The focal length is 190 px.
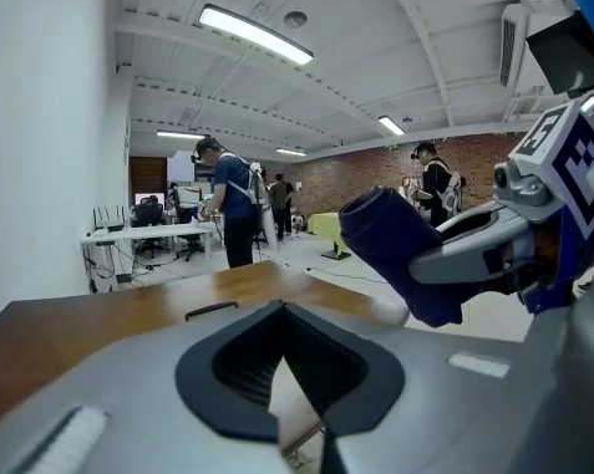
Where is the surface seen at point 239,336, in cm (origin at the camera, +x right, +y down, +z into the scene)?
(-2.4, 4.3, 7.5)

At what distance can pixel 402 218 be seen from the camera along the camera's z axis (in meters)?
0.144

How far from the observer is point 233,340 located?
0.234 feet

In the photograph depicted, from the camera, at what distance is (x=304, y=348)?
0.093 m

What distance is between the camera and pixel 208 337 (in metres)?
0.069

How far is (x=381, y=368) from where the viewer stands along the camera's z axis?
0.057m

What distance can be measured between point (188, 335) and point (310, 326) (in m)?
0.055

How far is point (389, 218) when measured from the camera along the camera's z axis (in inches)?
5.66

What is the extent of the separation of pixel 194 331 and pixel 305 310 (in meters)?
0.056

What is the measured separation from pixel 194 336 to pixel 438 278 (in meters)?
0.170

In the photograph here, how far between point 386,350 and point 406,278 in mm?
111

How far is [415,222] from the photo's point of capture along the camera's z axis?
14.5cm

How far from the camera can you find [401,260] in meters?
0.153

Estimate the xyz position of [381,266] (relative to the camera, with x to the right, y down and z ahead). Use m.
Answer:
(0.075, 0.027, 0.161)

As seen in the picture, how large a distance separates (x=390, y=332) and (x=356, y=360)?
20 mm

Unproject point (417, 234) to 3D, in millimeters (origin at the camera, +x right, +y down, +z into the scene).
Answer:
(101, 0, 145)

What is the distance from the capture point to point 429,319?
153 mm

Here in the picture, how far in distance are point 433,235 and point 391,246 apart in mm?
42
